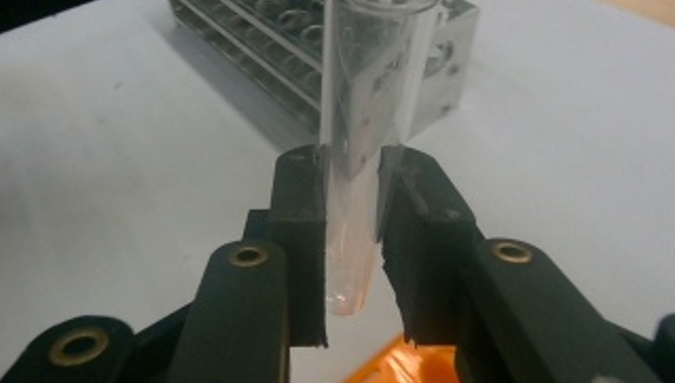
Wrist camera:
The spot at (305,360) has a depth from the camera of 21.3 cm.
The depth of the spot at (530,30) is 37.5 cm.
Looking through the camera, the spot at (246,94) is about 34.1 cm away.
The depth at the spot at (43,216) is 27.6 cm.
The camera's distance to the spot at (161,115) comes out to 33.0 cm.
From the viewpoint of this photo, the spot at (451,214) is 7.8 cm away.
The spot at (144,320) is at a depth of 23.0 cm.
